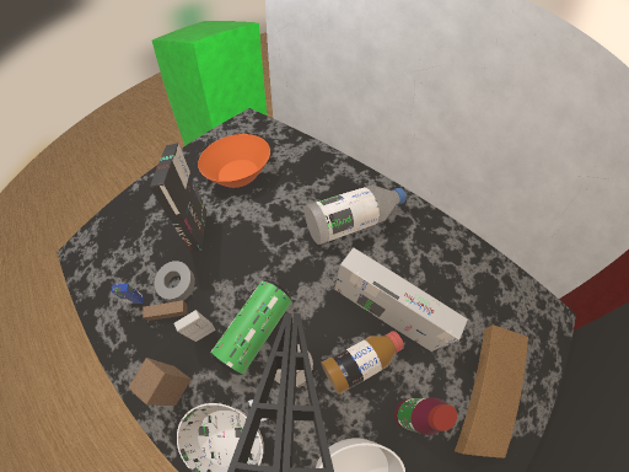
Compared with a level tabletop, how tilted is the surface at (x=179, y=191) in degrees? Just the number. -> 90
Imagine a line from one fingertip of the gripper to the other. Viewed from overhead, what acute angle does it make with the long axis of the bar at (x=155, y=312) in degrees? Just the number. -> 15
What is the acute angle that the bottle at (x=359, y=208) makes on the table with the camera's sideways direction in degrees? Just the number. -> 24
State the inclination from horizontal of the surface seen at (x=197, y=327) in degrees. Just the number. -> 89
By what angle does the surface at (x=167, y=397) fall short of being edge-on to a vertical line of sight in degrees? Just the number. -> 0
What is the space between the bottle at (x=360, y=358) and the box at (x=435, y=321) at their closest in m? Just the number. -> 0.015
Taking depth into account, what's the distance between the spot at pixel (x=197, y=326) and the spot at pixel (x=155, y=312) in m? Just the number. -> 0.099
